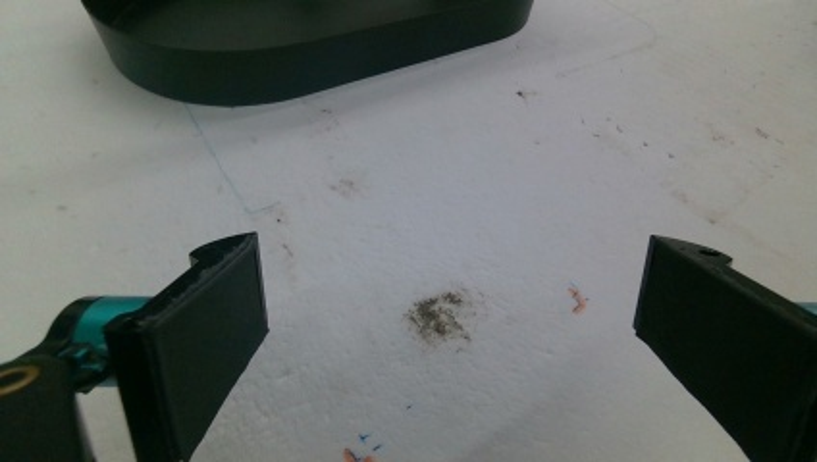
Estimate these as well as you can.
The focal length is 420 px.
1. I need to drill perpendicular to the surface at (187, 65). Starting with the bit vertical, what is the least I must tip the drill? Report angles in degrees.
89
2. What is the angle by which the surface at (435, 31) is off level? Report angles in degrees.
89
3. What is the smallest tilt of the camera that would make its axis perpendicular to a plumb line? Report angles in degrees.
52
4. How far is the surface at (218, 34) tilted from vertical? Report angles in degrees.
90
